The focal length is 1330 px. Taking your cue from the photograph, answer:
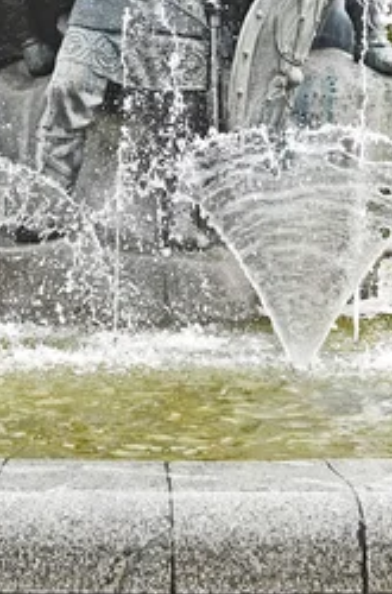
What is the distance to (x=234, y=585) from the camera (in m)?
3.04

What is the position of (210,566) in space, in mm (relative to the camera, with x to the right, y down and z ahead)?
(29, 589, 3027)

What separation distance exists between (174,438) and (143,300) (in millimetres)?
2038

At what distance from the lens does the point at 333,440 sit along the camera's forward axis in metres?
4.15

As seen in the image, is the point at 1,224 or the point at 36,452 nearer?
the point at 36,452

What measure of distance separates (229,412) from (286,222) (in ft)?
4.43

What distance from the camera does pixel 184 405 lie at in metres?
4.65

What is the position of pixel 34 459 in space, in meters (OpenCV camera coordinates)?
(-0.42, 0.42, 3.49)

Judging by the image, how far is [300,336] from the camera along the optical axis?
5.55 metres

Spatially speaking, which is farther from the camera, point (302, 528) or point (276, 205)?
point (276, 205)

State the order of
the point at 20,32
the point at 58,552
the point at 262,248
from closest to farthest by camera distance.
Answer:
the point at 58,552 < the point at 262,248 < the point at 20,32

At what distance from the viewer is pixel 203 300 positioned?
612cm

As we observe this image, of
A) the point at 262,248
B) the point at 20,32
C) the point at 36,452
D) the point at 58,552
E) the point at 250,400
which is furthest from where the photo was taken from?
the point at 20,32

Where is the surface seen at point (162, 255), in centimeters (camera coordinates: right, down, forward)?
(-16, -19, 626)

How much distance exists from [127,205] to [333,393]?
76.5 inches

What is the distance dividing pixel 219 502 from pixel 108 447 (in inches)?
40.0

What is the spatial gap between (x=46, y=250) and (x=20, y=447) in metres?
2.32

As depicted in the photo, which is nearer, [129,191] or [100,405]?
[100,405]

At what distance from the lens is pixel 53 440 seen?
410 centimetres

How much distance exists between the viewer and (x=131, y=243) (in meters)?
6.39

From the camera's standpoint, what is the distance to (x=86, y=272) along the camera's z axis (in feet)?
20.2

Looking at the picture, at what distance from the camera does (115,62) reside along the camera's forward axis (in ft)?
21.0

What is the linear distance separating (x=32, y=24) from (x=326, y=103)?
1.63m
